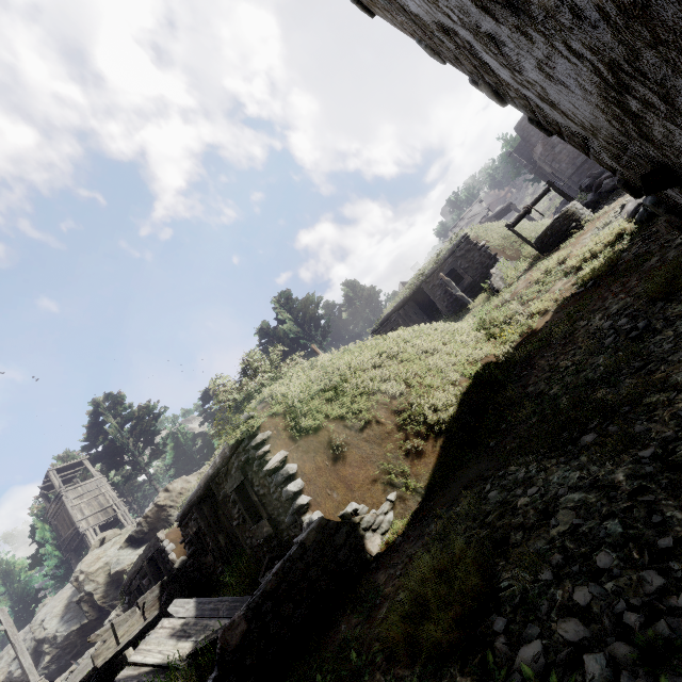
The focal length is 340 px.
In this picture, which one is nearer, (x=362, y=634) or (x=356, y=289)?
(x=362, y=634)

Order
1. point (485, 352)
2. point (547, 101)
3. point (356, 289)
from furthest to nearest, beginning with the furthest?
point (356, 289) → point (485, 352) → point (547, 101)

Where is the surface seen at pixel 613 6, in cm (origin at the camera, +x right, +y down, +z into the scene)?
(97, -119, 122)

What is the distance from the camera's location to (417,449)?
6.15 metres

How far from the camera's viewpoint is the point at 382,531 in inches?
206

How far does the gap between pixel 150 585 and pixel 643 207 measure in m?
21.1

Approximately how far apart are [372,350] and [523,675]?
715cm

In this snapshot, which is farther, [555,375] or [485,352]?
[485,352]

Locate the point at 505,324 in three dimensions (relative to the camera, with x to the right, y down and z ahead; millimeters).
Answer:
(4719, -473, 9773)

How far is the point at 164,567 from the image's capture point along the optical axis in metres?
13.2

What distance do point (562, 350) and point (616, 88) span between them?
5.39 m

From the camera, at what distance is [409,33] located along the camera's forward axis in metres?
5.48

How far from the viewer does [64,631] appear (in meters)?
18.9

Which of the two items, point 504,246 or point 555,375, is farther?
point 504,246

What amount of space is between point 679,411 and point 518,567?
6.57ft

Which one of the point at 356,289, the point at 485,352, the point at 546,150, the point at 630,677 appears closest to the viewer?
the point at 630,677

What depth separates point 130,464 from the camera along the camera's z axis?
35094 mm

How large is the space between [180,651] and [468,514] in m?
5.17

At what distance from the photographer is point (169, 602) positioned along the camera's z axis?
11.0 m

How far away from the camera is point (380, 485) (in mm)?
5746

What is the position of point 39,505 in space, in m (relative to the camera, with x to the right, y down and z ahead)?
(-30.13, 16.48, 34.12)

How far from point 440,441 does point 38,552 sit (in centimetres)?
4569

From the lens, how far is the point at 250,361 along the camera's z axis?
67.0 feet
